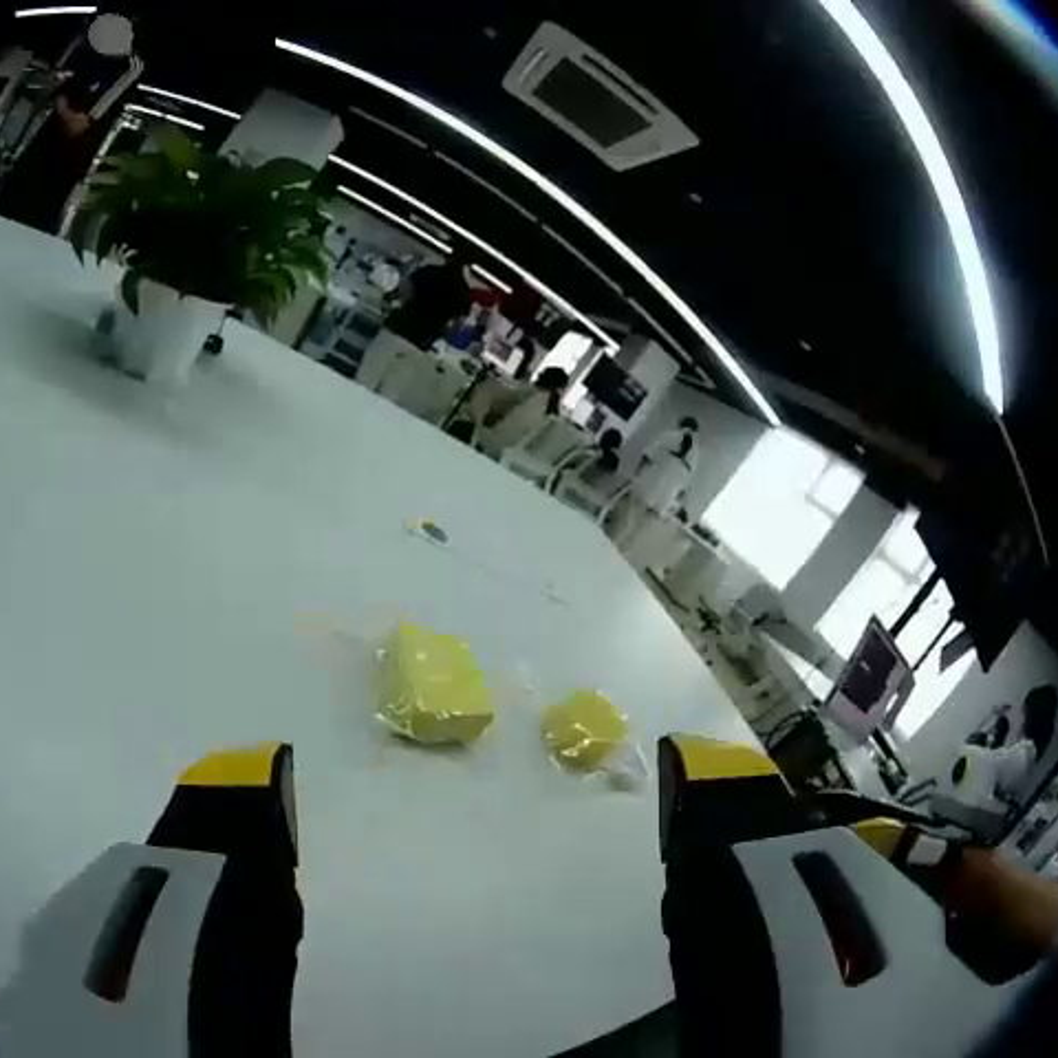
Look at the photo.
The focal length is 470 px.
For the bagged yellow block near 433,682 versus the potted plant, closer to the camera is the bagged yellow block.
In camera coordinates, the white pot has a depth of 443 millimeters.
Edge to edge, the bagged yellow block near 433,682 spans 80 millimeters.
